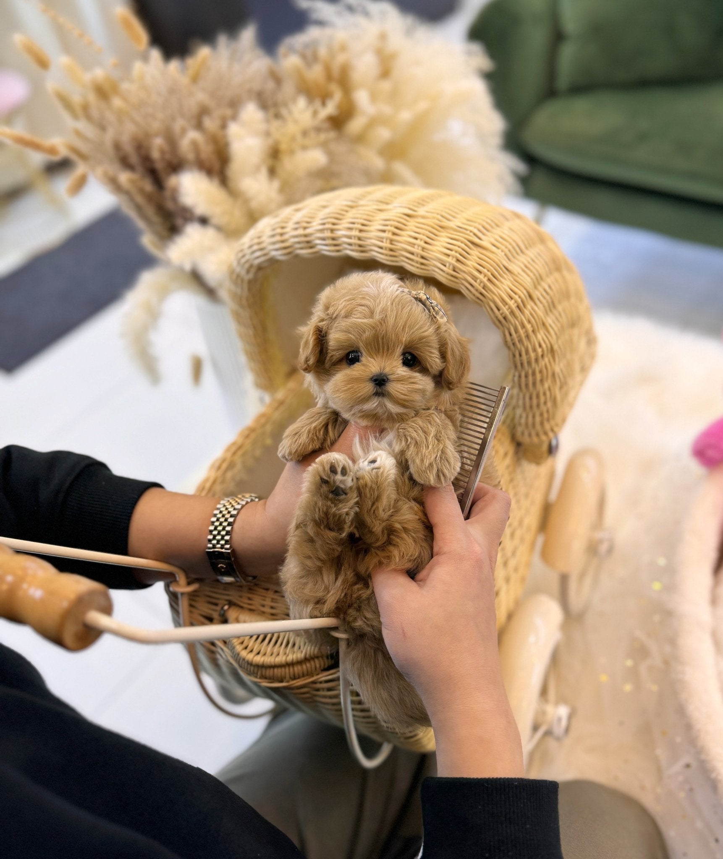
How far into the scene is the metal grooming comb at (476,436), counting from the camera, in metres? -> 0.521 m
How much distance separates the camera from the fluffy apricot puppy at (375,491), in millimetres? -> 463 mm
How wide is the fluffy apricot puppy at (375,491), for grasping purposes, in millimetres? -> 104 mm
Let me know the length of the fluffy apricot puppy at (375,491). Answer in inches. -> 10.4 in
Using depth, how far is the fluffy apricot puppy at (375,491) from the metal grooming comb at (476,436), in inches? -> 3.7 in
